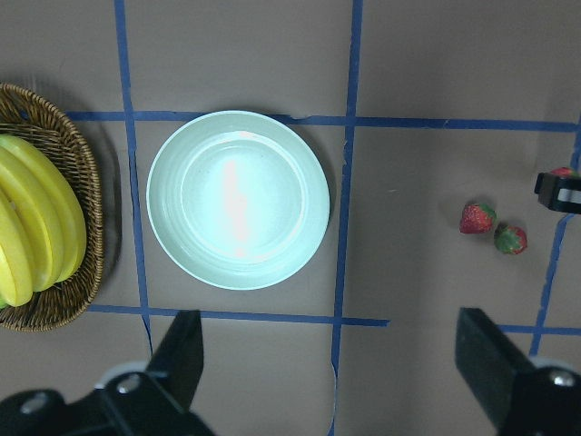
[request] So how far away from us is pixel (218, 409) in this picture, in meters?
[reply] 0.561m.
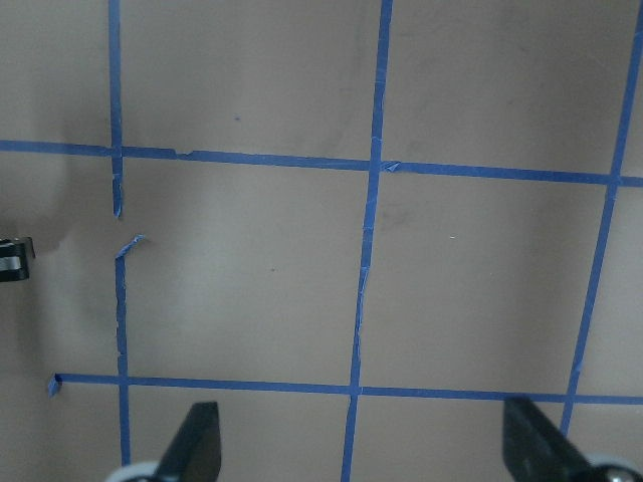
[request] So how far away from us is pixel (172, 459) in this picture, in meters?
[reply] 0.113m.
